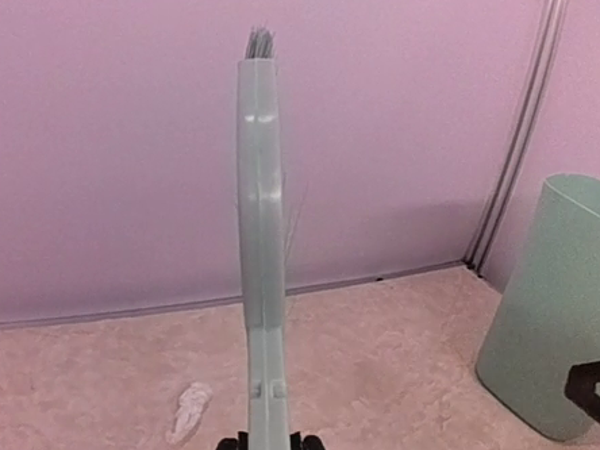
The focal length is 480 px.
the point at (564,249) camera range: 43.6 centimetres
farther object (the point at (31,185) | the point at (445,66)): the point at (445,66)
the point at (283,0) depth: 47.9 centimetres
